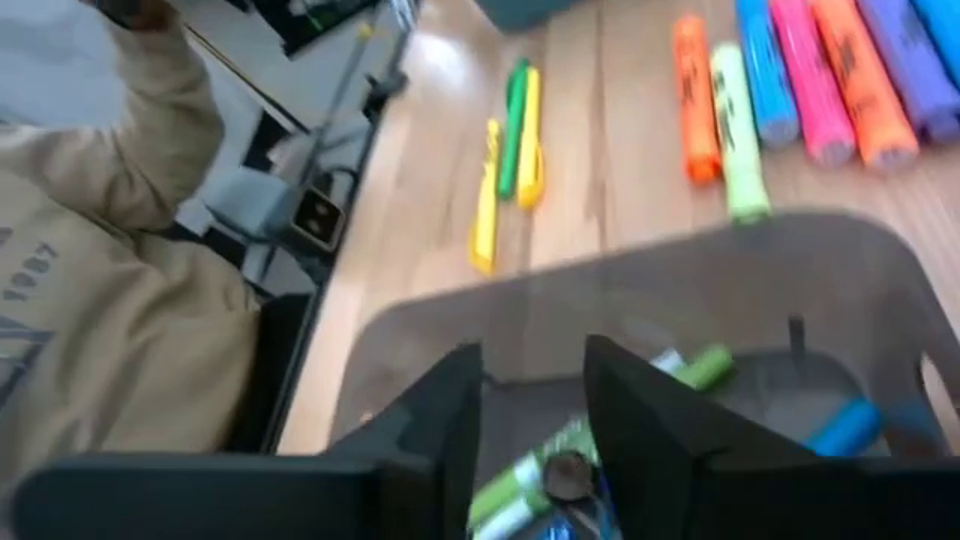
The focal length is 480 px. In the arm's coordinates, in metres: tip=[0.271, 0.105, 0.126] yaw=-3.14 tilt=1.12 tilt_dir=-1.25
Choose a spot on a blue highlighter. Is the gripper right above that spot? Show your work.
Blue highlighter: pixel (848, 434)
Going straight down, the gripper lands at: (680, 480)
Offset right in the picture: about 0.060 m
Offset up in the picture: about 0.006 m
Picture right, in the arm's axes = (cos(yaw), sin(yaw)) = (cos(-3.14), sin(-3.14)) = (-1.000, -0.002)
Picture up, in the arm's axes = (-sin(yaw), cos(yaw)) = (0.002, -1.000)
Move = offset right * picture right + offset up * picture up = 0.060 * (-1.000, -0.002) + 0.006 * (0.002, -1.000) = (-0.060, -0.006) m
Goal = tip + move = (0.271, 0.105) + (-0.060, -0.006) = (0.211, 0.099) m
Distance to move = sqrt((-0.060)^2 + (-0.006)^2) = 0.060 m
Lined up (within 0.02 m)? 0.060 >= 0.02, so no
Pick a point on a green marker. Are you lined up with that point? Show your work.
Green marker: pixel (518, 77)
Going straight down, the gripper lands at: (680, 480)
Offset right in the picture: about -0.046 m
Offset up in the picture: about 0.306 m
Picture right, in the arm's axes = (cos(yaw), sin(yaw)) = (cos(-3.14), sin(-3.14)) = (-1.000, -0.002)
Picture up, in the arm's axes = (-sin(yaw), cos(yaw)) = (0.002, -1.000)
Move = offset right * picture right + offset up * picture up = -0.046 * (-1.000, -0.002) + 0.306 * (0.002, -1.000) = (0.047, -0.306) m
Goal = tip + move = (0.271, 0.105) + (0.047, -0.306) = (0.318, -0.201) m
Distance to move = sqrt(0.047^2 + (-0.306)^2) = 0.310 m
Lined up (within 0.02 m)? 0.310 >= 0.02, so no
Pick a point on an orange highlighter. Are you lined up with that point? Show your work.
Orange highlighter: pixel (881, 126)
Going straight down, the gripper lands at: (680, 480)
Offset right in the picture: about 0.120 m
Offset up in the picture: about 0.124 m
Picture right, in the arm's axes = (cos(yaw), sin(yaw)) = (cos(-3.14), sin(-3.14)) = (-1.000, -0.002)
Picture up, in the arm's axes = (-sin(yaw), cos(yaw)) = (0.002, -1.000)
Move = offset right * picture right + offset up * picture up = 0.120 * (-1.000, -0.002) + 0.124 * (0.002, -1.000) = (-0.120, -0.124) m
Goal = tip + move = (0.271, 0.105) + (-0.120, -0.124) = (0.151, -0.019) m
Distance to move = sqrt((-0.120)^2 + (-0.124)^2) = 0.173 m
Lined up (within 0.02 m)? 0.173 >= 0.02, so no
